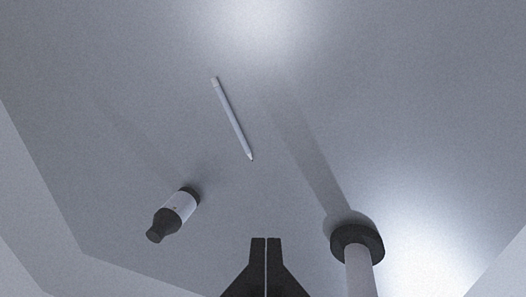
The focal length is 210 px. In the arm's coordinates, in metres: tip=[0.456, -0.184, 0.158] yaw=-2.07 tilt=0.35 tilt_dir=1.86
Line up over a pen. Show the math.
Pen: pixel (231, 116)
Spot straight below the gripper: (307, 118)
Offset right in the picture ≈ -0.117 m
Offset up in the picture ≈ -0.005 m
Picture right, in the arm's axes = (cos(yaw), sin(yaw)) = (cos(-2.07), sin(-2.07)) = (-0.479, -0.878)
Picture up, in the arm's axes = (-sin(yaw), cos(yaw)) = (0.878, -0.479)
Move = offset right · picture right + offset up · picture up = -0.117 · (-0.479, -0.878) + (-0.005) · (0.878, -0.479) = (0.052, 0.105) m
Target = tip + move = (0.456, -0.184) + (0.052, 0.105) = (0.508, -0.079) m
Length of the move = √(0.052² + 0.105²) = 0.117 m
Lined up to begin with (within 0.02 m)? 0.117 ≥ 0.02, so no
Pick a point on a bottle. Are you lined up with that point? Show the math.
Bottle: pixel (173, 214)
Spot straight below the gripper: (307, 118)
Offset right in the picture ≈ -0.214 m
Offset up in the picture ≈ -0.179 m
Picture right, in the arm's axes = (cos(yaw), sin(yaw)) = (cos(-2.07), sin(-2.07)) = (-0.479, -0.878)
Picture up, in the arm's axes = (-sin(yaw), cos(yaw)) = (0.878, -0.479)
Move = offset right · picture right + offset up · picture up = -0.214 · (-0.479, -0.878) + (-0.179) · (0.878, -0.479) = (-0.055, 0.274) m
Target = tip + move = (0.456, -0.184) + (-0.055, 0.274) = (0.401, 0.090) m
Length of the move = √((-0.055)² + 0.274²) = 0.279 m
Lined up (within 0.02 m)? 0.279 ≥ 0.02, so no
